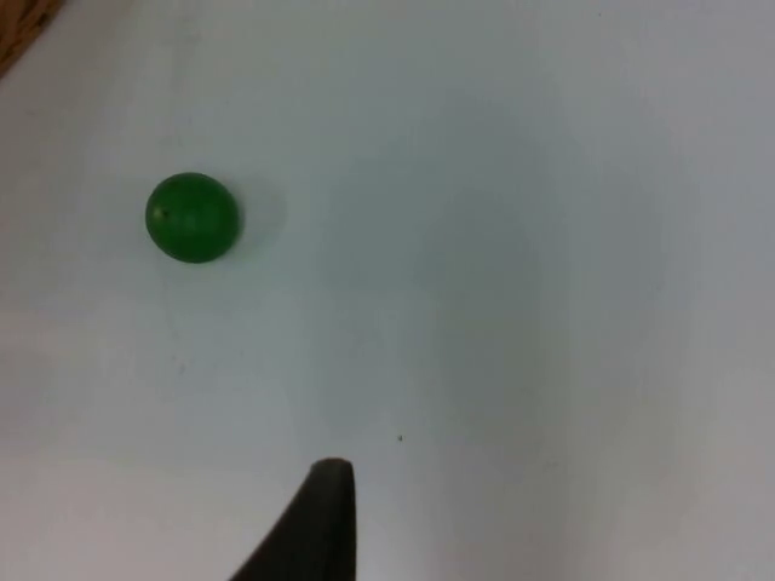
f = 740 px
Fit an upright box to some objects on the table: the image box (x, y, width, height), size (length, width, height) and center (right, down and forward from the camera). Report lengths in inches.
1. green ball: [145, 173, 95, 90], [1.6, 1.6, 1.5], [-3.7, -1.2, 14.6] in

